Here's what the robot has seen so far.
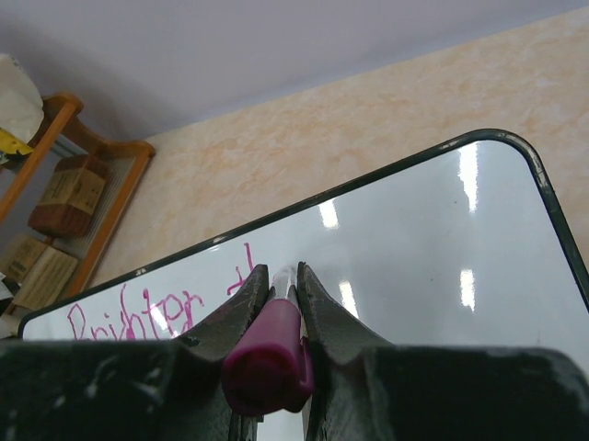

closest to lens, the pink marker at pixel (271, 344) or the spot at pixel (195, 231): The pink marker at pixel (271, 344)
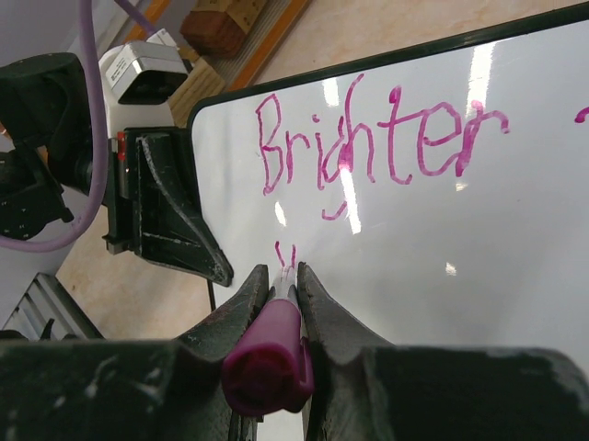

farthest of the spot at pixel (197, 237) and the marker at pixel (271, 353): The spot at pixel (197, 237)
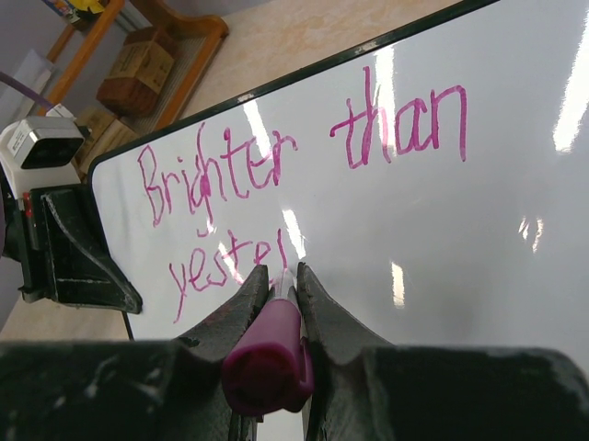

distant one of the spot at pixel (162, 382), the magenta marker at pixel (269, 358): The magenta marker at pixel (269, 358)
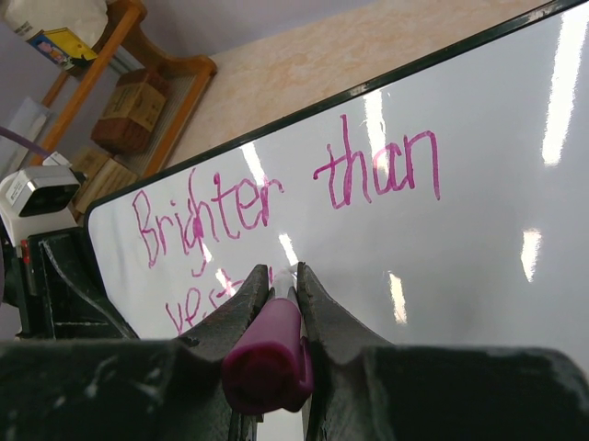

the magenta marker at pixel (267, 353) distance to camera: 0.067m
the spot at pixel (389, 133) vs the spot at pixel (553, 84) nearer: The spot at pixel (553, 84)
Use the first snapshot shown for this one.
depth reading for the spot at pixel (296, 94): 0.594m
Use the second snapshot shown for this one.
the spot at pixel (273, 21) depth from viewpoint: 0.557m
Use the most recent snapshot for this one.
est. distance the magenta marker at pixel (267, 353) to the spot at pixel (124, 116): 0.663m
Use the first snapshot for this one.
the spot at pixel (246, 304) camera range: 0.101m
